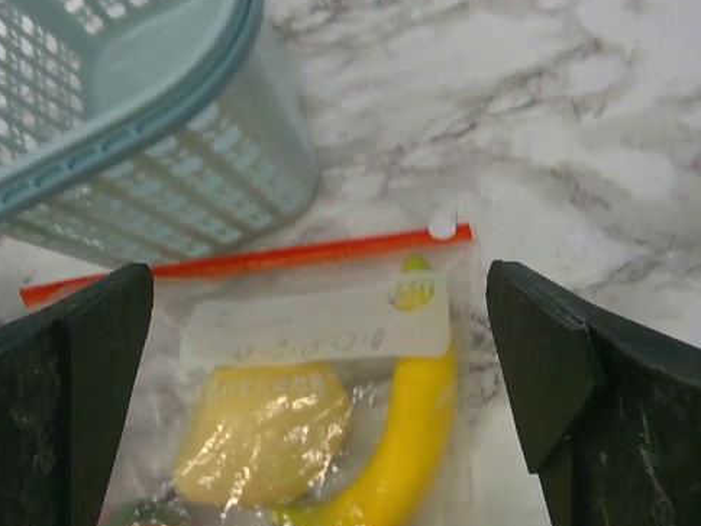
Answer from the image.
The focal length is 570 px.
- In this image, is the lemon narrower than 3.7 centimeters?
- no
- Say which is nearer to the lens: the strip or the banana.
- the banana
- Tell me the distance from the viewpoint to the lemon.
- about 26.0 centimeters
